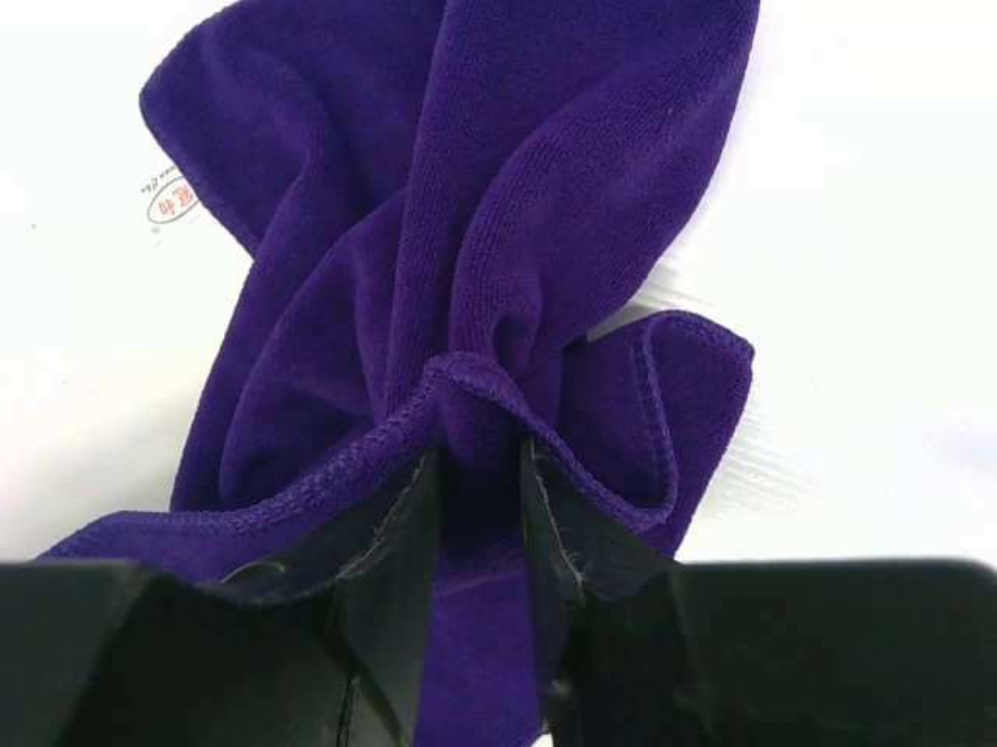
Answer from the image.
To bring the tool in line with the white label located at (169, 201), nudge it left.
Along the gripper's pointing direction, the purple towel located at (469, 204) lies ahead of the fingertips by 54 millimetres.
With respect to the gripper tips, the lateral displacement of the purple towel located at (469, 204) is 3 millimetres left.
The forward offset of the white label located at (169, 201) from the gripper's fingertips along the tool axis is 101 millimetres.
